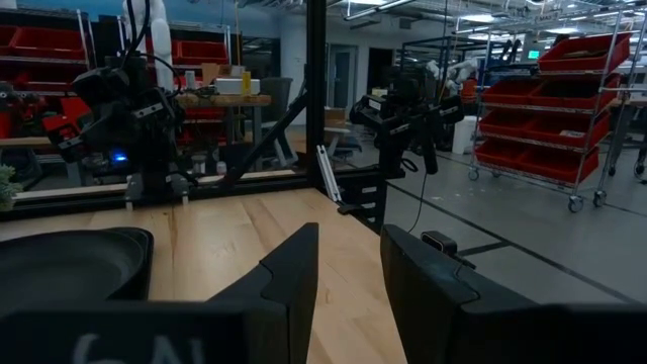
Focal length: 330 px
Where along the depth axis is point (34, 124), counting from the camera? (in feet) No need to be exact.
6
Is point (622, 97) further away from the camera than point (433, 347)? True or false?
True
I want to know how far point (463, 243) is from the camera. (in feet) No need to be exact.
8
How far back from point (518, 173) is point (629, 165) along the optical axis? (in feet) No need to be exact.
3
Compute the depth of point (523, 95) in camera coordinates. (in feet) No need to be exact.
11
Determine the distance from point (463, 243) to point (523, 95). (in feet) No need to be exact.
7
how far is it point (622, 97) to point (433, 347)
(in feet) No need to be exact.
14
